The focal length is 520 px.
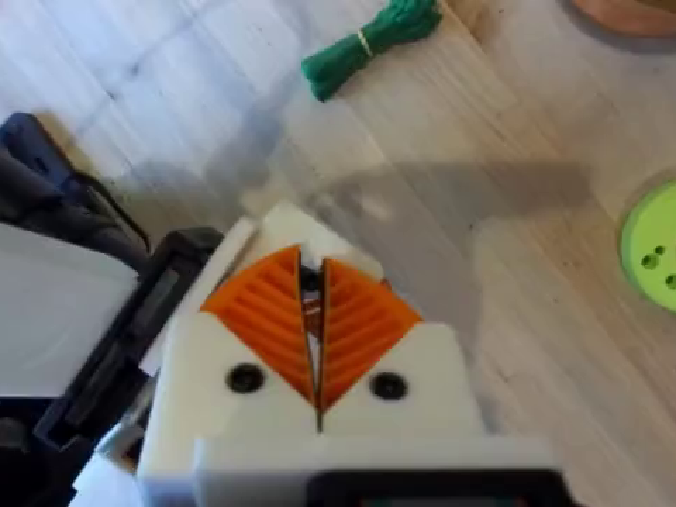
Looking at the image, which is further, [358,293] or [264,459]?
[358,293]

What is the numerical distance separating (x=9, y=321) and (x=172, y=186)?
0.229 meters

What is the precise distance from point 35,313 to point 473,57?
0.301 metres

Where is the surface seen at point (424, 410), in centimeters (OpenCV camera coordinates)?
(2.1, 3.9, 13.1)

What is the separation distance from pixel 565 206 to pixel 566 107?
65 mm

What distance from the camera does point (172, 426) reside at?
0.401ft

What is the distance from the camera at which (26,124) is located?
37.5 cm

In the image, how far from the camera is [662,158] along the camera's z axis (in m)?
0.344

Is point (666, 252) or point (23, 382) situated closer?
point (23, 382)

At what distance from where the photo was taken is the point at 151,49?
0.367 meters

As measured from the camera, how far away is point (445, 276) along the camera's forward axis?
0.369 meters

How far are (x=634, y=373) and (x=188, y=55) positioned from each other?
384 millimetres

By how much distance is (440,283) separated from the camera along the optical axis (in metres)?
0.371

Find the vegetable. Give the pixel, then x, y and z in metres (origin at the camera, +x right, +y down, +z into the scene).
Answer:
[380, 35], at (0.027, -0.139, 0.330)

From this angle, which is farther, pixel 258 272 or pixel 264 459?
pixel 258 272

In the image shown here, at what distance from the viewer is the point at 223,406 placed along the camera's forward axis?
5.08 inches

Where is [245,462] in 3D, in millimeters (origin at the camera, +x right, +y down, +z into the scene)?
(-18, 41, 101)

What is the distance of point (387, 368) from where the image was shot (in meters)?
0.145
